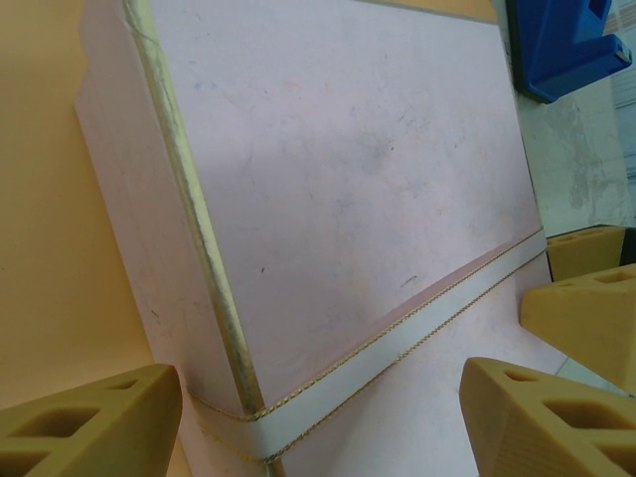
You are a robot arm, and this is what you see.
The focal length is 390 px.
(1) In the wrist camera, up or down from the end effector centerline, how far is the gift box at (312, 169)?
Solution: 0.047 m up
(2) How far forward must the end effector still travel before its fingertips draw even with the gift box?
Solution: 0.017 m
